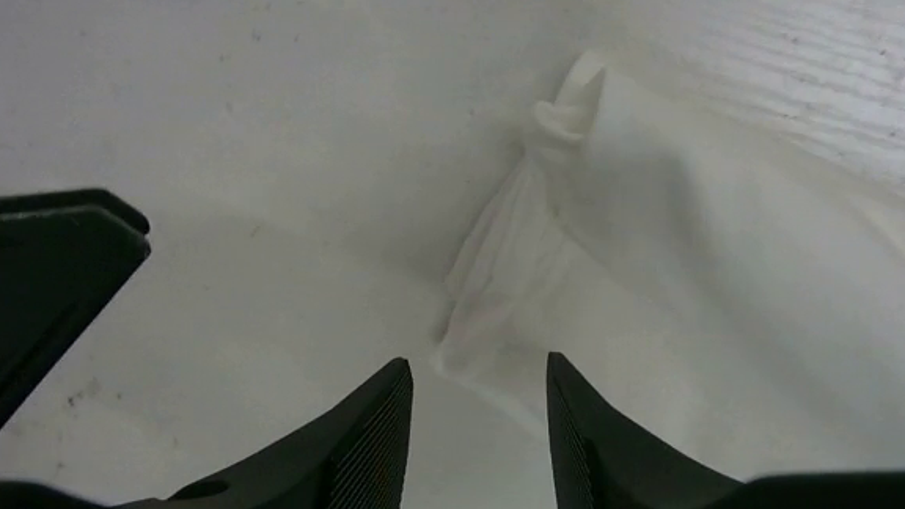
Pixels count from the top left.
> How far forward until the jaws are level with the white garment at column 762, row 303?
0.036 m forward.
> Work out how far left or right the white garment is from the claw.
Roughly 0.086 m right.
